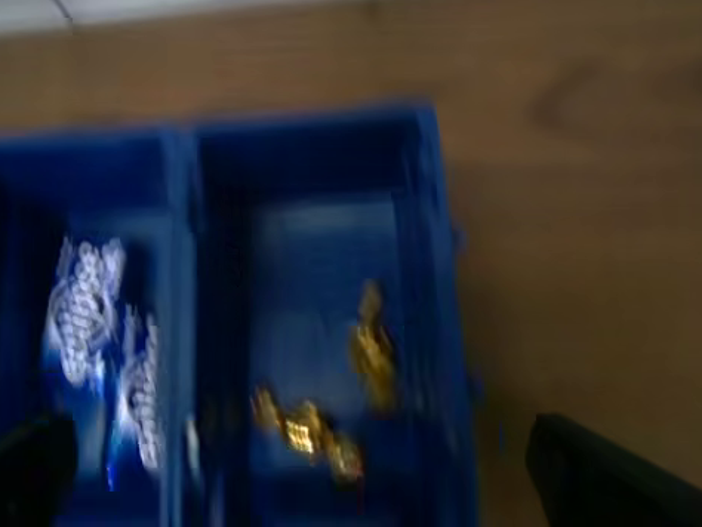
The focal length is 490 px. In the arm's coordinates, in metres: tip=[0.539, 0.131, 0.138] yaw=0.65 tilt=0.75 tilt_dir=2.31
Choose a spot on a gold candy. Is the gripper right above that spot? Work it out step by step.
Gold candy: at (370, 344)
Spot straight below the gripper: (332, 401)
Error right in the picture: about 0.019 m
Error up in the picture: about 0.028 m
Picture right, in the arm's axes = (cos(yaw), sin(yaw)) = (cos(0.65), sin(0.65)) = (0.796, 0.605)
Picture up, in the arm's axes = (-sin(yaw), cos(yaw)) = (-0.605, 0.796)
Move = error right * picture right + error up * picture up = 0.019 * (0.796, 0.605) + 0.028 * (-0.605, 0.796) = (-0.002, 0.034) m
Target = tip + move = (0.539, 0.131) + (-0.002, 0.034) = (0.537, 0.165) m
Length of the move = sqrt((-0.002)^2 + 0.034^2) = 0.034 m
Lined up (within 0.02 m)? 0.034 >= 0.02, so no
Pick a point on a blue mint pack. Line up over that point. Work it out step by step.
Blue mint pack: at (136, 437)
Spot straight below the gripper: (332, 401)
Error right in the picture: about -0.083 m
Error up in the picture: about -0.016 m
Picture right, in the arm's axes = (cos(yaw), sin(yaw)) = (cos(0.65), sin(0.65)) = (0.796, 0.605)
Picture up, in the arm's axes = (-sin(yaw), cos(yaw)) = (-0.605, 0.796)
Move = error right * picture right + error up * picture up = -0.083 * (0.796, 0.605) + (-0.016) * (-0.605, 0.796) = (-0.056, -0.063) m
Target = tip + move = (0.539, 0.131) + (-0.056, -0.063) = (0.483, 0.068) m
Length of the move = sqrt((-0.056)^2 + (-0.063)^2) = 0.084 m
Lined up before moving (within 0.02 m)? 0.084 >= 0.02, so no
